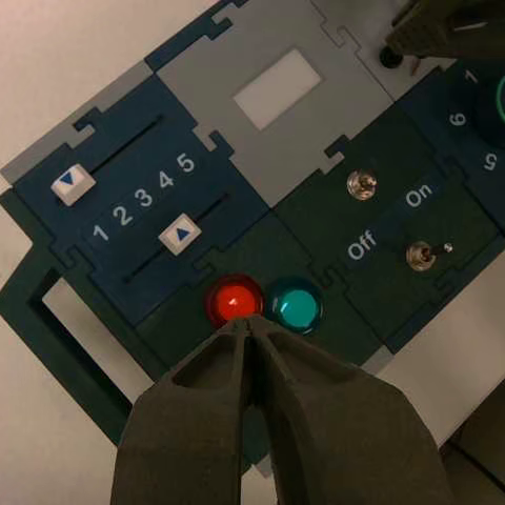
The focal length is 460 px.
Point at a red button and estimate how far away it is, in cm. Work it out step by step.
Pixel: (236, 294)
Edges: (206, 307), (259, 289)
Span in the image = √((259 - 206)² + (307 - 289)²) = 56 px
Actual span ≈ 3.0 cm
Distance from the camera = focal length · actual span / span in the image = 460 · 3.0 / 56 = 24.6 cm
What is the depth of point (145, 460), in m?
0.070
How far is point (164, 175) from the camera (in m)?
0.247
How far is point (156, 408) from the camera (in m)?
0.080
